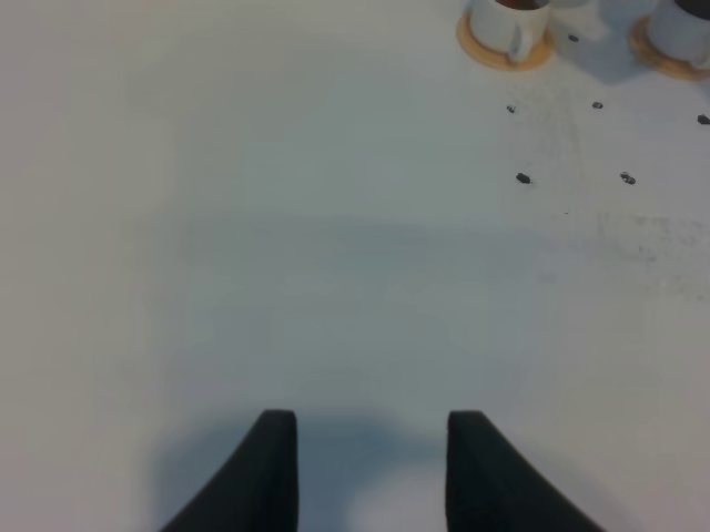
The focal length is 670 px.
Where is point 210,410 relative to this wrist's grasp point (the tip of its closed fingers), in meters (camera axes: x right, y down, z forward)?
(-0.079, 0.041, 0.217)

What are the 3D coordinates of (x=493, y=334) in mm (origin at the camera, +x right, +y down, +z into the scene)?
(73, 36, 375)

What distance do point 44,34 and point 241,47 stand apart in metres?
0.135

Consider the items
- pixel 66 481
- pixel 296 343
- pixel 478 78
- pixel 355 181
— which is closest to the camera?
pixel 66 481

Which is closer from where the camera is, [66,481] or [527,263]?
[66,481]

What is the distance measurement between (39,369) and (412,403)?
191mm

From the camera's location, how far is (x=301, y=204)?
40.8cm

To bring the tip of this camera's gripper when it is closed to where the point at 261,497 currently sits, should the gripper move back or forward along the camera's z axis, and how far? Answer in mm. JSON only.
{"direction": "back", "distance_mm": 33}

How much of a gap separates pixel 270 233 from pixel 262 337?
0.067 metres

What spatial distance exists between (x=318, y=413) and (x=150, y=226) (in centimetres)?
14.9

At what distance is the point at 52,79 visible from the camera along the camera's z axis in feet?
1.473

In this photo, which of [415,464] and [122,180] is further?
[122,180]

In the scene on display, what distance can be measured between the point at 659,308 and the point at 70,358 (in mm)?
325

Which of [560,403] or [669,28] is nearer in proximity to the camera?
[560,403]

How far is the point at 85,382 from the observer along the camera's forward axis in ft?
1.130

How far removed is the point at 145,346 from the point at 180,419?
45 millimetres

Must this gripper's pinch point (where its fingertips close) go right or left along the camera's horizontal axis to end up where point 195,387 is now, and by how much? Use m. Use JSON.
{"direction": "left", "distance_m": 0.088}

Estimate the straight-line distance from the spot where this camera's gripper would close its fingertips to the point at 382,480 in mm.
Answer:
222

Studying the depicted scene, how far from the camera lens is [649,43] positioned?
0.503m

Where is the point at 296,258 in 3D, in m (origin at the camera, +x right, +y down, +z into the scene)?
(-0.037, -0.007, 0.389)

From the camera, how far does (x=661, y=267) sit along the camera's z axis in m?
0.406

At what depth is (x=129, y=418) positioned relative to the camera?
336 mm

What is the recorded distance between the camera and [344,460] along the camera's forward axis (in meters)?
0.337

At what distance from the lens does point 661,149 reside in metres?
0.458

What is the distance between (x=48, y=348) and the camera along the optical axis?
351 millimetres

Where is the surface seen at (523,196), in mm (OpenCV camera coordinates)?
(102, -46, 425)

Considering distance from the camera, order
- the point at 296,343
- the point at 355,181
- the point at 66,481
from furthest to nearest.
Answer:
the point at 355,181 > the point at 296,343 > the point at 66,481
